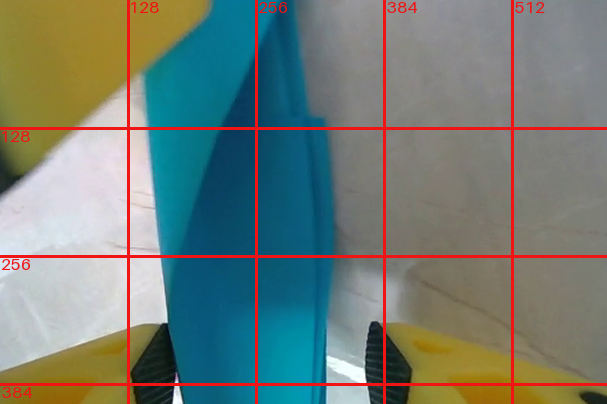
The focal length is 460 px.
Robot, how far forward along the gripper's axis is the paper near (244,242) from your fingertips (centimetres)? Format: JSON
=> {"answer_cm": 2.0}
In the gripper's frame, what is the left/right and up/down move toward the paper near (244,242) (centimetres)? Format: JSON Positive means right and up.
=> {"right_cm": -0.6, "up_cm": 1.2}
